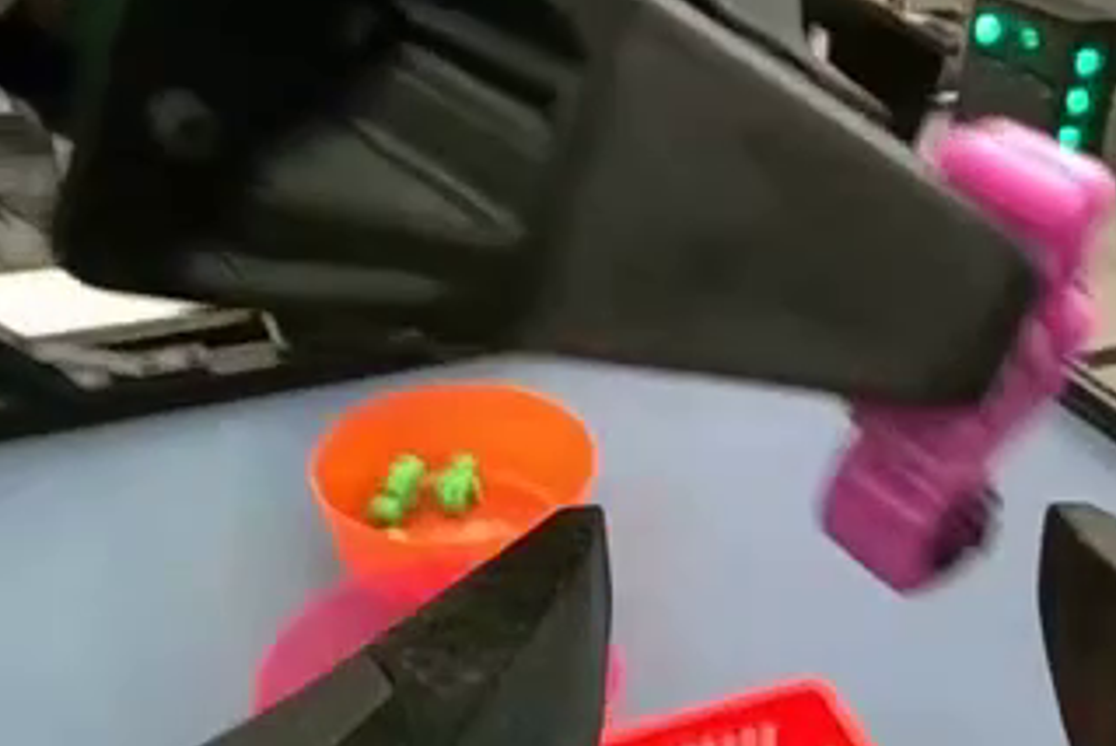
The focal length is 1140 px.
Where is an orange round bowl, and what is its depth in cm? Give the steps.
Location: (449, 418)
Edge pixels: (319, 498), (592, 453)
Apparent span = √((592 − 319)² + (498 − 453)²) = 277 px
True span ≈ 11.6 cm
Distance = focal length × true span ÷ apparent span = 1140 × 11.6 ÷ 277 = 47.7 cm
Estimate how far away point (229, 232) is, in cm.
10.1
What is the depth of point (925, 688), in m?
0.445
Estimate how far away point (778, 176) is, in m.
0.086
